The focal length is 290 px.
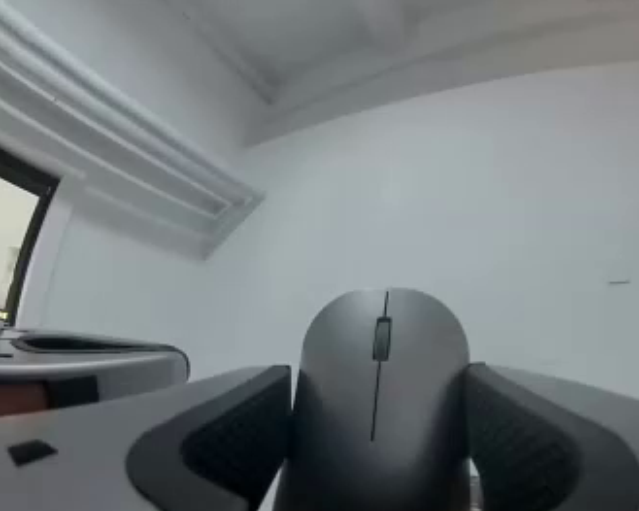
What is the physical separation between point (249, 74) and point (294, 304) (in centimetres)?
192.3

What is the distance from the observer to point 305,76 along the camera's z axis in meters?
2.184

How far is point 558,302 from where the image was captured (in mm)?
812

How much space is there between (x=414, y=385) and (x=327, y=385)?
2.7cm

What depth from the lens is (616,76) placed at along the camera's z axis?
762mm

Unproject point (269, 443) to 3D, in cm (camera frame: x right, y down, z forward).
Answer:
(-1.7, 5.9, 8.6)

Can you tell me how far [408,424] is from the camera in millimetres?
79

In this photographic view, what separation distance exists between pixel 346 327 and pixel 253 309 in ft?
5.229

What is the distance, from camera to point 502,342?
0.900 m

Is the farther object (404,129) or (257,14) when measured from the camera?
(257,14)

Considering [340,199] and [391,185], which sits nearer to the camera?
[391,185]

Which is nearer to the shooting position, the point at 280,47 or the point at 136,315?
the point at 136,315

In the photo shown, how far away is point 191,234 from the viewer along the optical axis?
1.953 metres

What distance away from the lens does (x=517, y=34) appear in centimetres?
124.3

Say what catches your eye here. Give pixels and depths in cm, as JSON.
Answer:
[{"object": "mouse", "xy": [381, 449], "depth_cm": 7.7}]

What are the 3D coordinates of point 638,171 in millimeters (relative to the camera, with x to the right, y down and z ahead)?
(1192, -296, 689)

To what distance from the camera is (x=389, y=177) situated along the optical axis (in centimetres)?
134.0

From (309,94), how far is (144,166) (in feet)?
4.226
